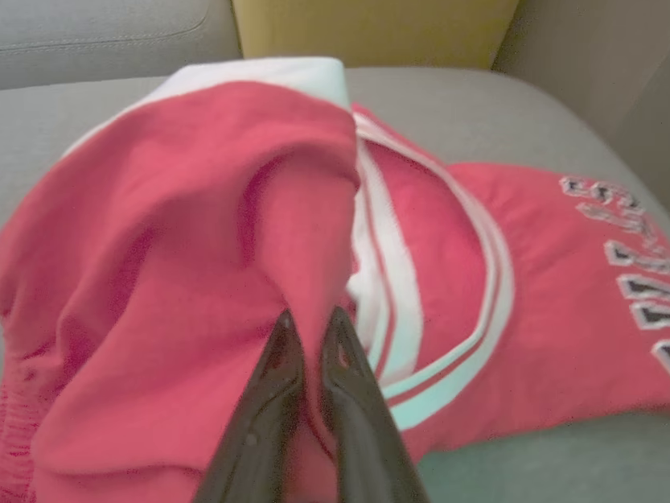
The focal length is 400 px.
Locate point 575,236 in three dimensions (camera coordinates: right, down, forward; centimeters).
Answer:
(12.2, -0.7, 21.1)

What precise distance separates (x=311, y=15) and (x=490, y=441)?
418 mm

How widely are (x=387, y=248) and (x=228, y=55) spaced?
43.3 centimetres

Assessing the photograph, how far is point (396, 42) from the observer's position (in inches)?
18.13

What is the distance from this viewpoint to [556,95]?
453 millimetres

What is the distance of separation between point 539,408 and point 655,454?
0.066 m

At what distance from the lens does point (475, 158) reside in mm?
304

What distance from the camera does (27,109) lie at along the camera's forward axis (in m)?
0.280

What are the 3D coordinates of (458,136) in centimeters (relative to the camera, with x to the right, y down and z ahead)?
(9.4, -8.8, 32.1)

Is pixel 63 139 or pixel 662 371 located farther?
pixel 63 139

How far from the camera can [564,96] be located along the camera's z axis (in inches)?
17.49

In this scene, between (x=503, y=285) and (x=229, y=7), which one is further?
(x=229, y=7)

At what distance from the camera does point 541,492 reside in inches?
6.38

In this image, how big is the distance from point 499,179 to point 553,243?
0.049m

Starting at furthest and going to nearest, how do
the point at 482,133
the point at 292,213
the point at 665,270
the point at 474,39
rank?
the point at 474,39, the point at 482,133, the point at 665,270, the point at 292,213

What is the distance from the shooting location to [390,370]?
0.154m

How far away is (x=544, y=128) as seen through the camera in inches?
14.34

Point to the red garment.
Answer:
(179,232)
